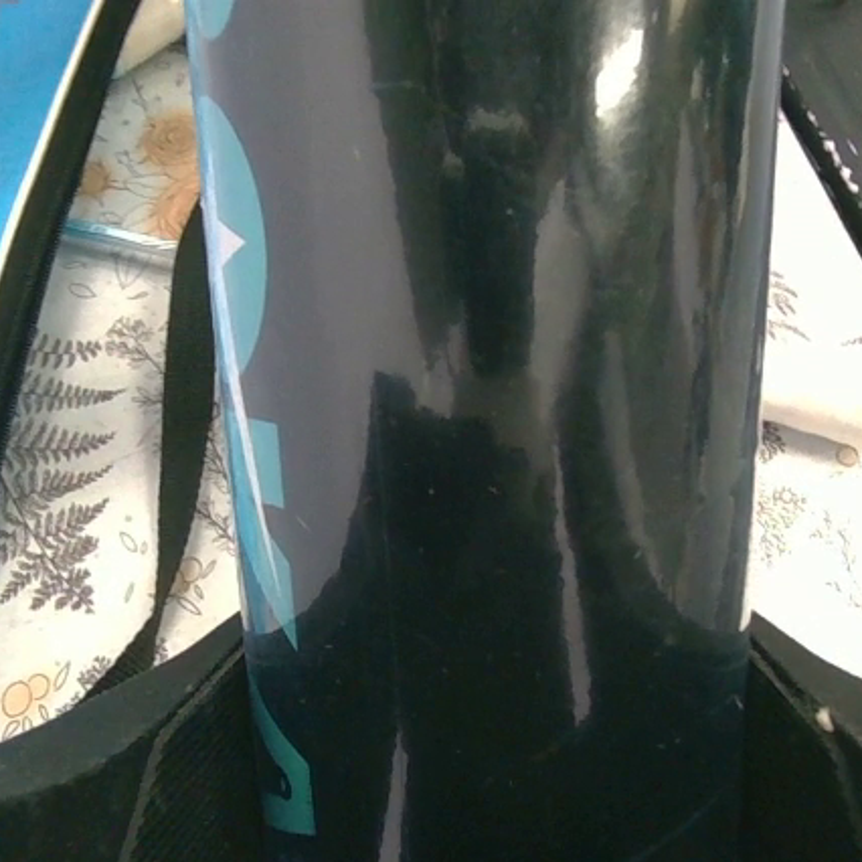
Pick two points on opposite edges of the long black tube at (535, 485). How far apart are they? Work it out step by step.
Actual size ≈ 5.5 cm
Edge pixels: (233, 485), (751, 485)
Apparent size = 751 - 233 = 518 px
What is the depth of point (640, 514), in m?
0.085
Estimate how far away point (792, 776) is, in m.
0.094
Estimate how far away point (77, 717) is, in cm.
9.0
